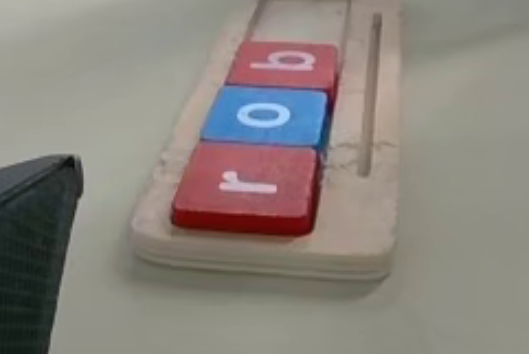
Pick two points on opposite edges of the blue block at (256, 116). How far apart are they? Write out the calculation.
Physical span ≈ 3.2 cm
Edges: (210, 114), (328, 120)
Span in pixels = √((328 - 210)² + (120 - 114)²) = 118 px
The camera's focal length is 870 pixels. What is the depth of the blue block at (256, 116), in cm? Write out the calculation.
Distance = focal length · physical span / span in pixels = 870 · 3.2 / 118 = 23.6 cm
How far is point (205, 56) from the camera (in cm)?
29.3
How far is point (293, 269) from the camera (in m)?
0.189
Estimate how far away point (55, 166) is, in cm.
9.7
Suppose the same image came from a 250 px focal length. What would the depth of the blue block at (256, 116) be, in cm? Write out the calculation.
Distance = focal length · physical span / span in pixels = 250 · 3.2 / 118 = 6.8 cm
